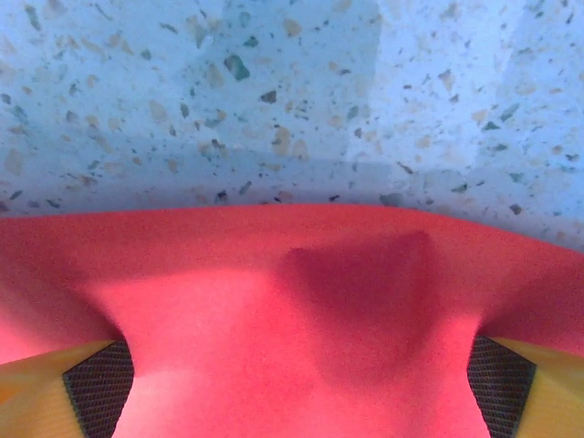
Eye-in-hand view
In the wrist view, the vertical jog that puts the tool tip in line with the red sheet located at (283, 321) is 1.3 cm up.
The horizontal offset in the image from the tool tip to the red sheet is 0.4 cm to the left.
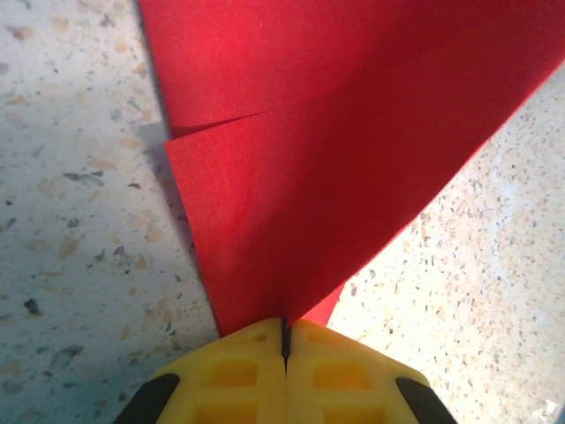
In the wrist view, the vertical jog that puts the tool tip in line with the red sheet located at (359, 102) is 5.8 cm up.
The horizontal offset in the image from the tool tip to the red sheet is 1.8 cm to the right.
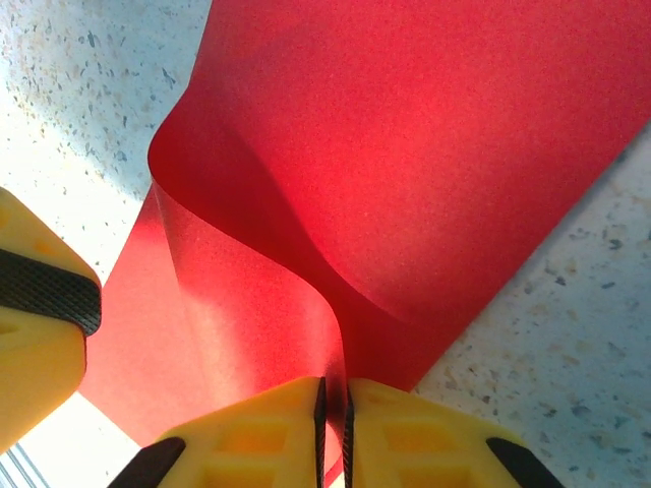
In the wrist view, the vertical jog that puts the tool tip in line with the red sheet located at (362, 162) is 5.1 cm up.
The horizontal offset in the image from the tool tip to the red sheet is 0.6 cm to the right.
